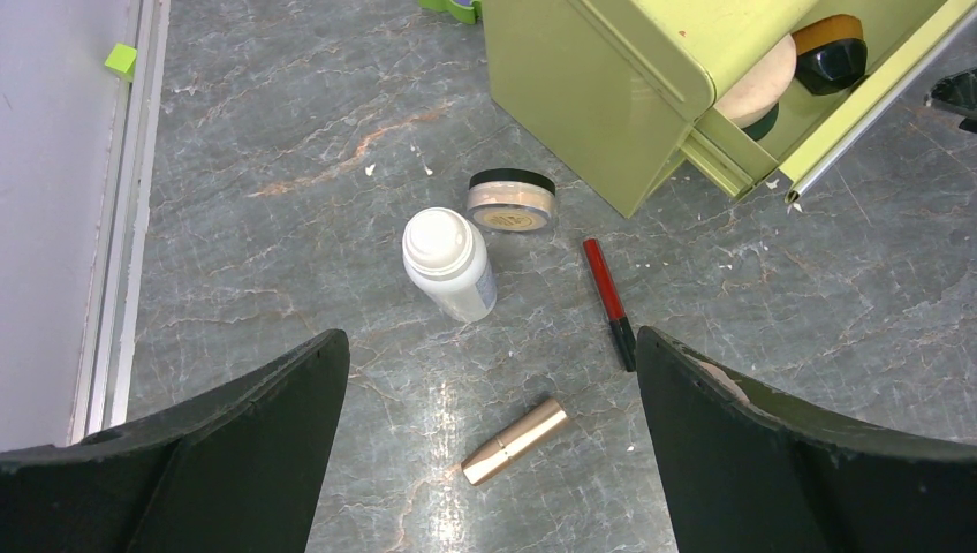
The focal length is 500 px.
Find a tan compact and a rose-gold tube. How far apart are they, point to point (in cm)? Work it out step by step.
Tan compact: pixel (510, 192), depth ≈ 32.6 cm
Rose-gold tube: pixel (544, 419), depth ≈ 33.8 cm
Gap across the image ≈ 15.3 cm
Depth gap = 33.8 − 32.6 = 1.2 cm
Distance = √(gap across the image² + depth gap²) = √(15.3² + 1.2²) = 15.3 cm
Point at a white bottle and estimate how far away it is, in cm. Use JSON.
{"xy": [446, 254], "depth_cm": 23.0}
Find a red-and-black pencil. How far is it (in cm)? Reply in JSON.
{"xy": [622, 333], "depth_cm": 35.3}
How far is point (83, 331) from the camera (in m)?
0.425
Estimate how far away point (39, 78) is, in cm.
40.4
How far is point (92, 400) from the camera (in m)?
0.398
